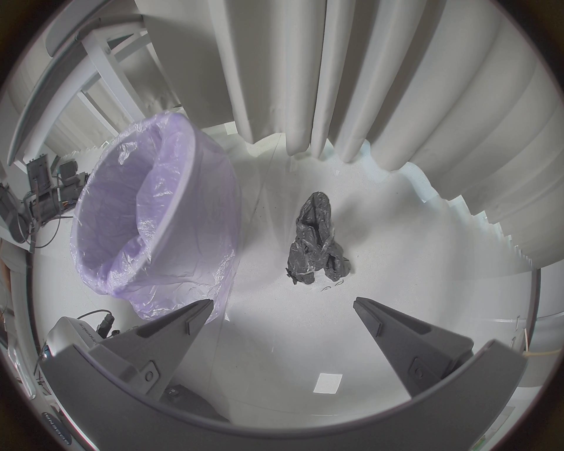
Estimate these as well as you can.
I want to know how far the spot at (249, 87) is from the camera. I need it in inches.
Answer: about 9.7 inches
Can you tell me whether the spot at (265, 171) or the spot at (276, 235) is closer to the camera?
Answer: the spot at (276, 235)
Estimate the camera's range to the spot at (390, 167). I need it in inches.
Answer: about 14.2 inches
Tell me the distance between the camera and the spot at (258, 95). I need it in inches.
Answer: about 10.8 inches
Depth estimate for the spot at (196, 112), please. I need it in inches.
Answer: about 13.6 inches
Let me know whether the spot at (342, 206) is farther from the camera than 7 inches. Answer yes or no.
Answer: yes
